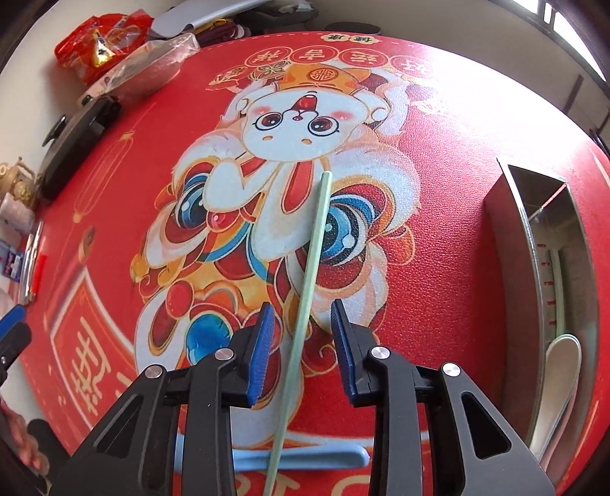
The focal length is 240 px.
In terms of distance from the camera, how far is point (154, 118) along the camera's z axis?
251mm

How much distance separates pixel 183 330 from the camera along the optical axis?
138mm

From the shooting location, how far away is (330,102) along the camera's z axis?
0.645 feet

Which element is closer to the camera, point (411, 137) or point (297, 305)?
point (297, 305)

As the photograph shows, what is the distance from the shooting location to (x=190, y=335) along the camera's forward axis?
136mm

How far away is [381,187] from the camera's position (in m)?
0.154

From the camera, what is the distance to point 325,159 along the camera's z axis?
0.169 metres

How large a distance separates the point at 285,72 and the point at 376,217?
23.3 cm

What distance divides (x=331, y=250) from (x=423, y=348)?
81mm

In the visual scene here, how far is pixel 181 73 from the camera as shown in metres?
0.310

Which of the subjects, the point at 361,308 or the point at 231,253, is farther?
the point at 231,253

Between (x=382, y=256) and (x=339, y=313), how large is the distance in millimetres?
52

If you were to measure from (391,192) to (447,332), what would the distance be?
0.325 feet

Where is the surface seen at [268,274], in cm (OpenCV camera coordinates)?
(-1.9, 1.3, 14.3)

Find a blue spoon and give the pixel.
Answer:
(305, 460)

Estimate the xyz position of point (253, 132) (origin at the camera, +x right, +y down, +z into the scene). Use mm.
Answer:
(-44, -111, 194)

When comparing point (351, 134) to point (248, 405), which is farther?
point (351, 134)

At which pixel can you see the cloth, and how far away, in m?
(438, 267), 0.129 m

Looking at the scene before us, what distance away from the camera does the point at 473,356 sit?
105 millimetres
